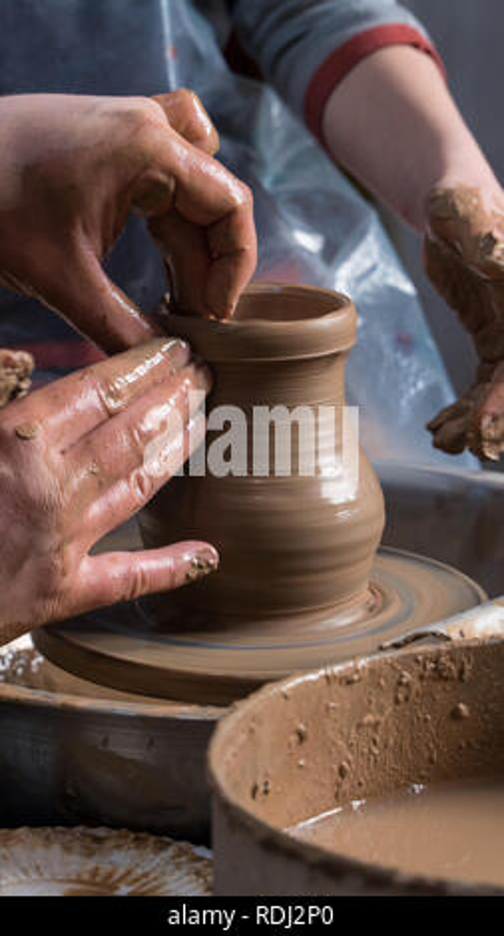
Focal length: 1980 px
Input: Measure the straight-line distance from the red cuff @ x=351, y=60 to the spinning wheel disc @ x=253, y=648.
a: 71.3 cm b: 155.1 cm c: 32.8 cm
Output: a
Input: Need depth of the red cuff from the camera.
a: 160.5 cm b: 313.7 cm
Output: a
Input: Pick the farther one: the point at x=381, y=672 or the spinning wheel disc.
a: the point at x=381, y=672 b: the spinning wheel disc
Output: b
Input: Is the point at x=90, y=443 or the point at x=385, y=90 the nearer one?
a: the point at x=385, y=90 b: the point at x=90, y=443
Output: b
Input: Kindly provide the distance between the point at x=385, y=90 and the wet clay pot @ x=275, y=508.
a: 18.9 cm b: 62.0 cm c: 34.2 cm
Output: b
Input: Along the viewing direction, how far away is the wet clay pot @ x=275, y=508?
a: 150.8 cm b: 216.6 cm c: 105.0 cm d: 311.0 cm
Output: c
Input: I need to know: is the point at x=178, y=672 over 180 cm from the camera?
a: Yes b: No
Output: b
